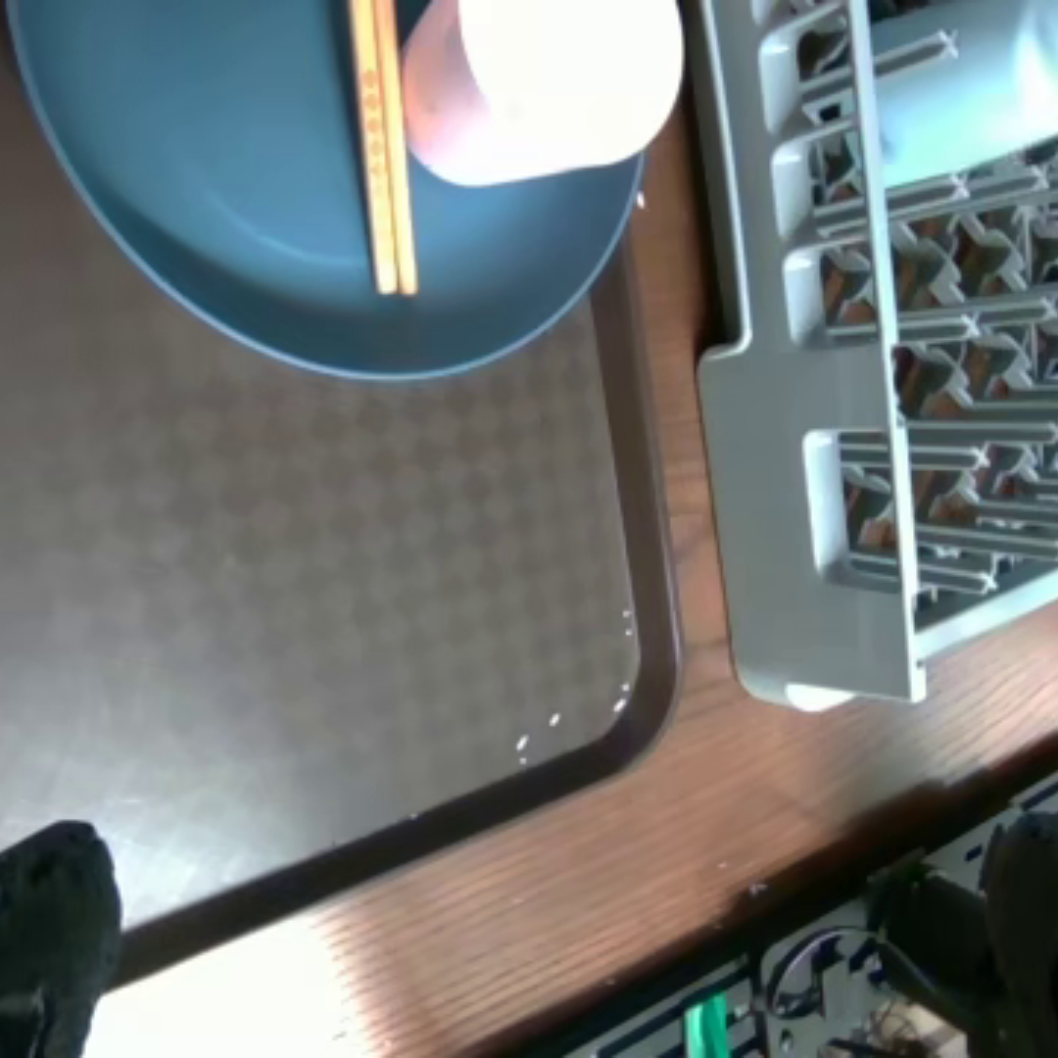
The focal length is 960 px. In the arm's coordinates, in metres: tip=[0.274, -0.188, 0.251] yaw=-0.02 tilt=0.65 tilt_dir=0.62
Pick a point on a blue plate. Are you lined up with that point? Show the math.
Blue plate: pixel (189, 89)
Spot straight below the gripper: (134, 569)
Error right in the image ~ 0.018 m
Error up in the image ~ 0.155 m
Image right, in the arm's axes = (cos(yaw), sin(yaw)) = (cos(-0.02), sin(-0.02)) = (1.000, -0.020)
Image up, in the arm's axes = (-sin(yaw), cos(yaw)) = (0.020, 1.000)
Move = error right * image right + error up * image up = 0.018 * (1.000, -0.020) + 0.155 * (0.020, 1.000) = (0.021, 0.155) m
New position = tip + move = (0.274, -0.188) + (0.021, 0.155) = (0.295, -0.033) m
Distance to move = sqrt(0.021**2 + 0.155**2) = 0.156 m
Lined up (within 0.02 m)? 0.156 >= 0.02, so no
